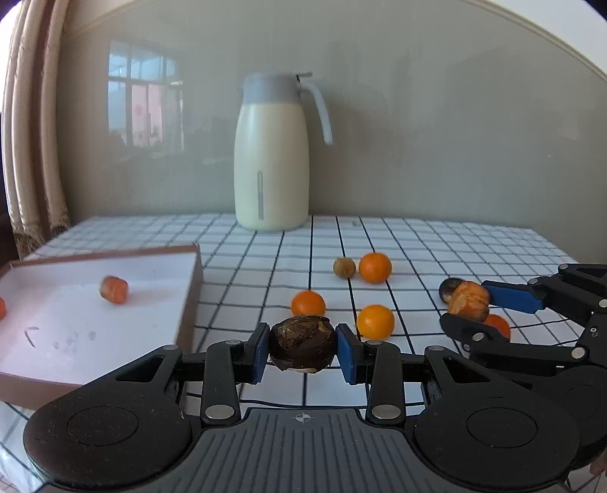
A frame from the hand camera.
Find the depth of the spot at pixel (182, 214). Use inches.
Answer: 23.8
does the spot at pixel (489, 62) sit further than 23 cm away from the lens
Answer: yes
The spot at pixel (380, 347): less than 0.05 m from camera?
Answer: no
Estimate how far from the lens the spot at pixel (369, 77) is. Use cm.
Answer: 46.5
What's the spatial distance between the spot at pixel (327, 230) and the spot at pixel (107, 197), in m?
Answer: 0.560
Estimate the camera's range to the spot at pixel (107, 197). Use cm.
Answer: 58.5
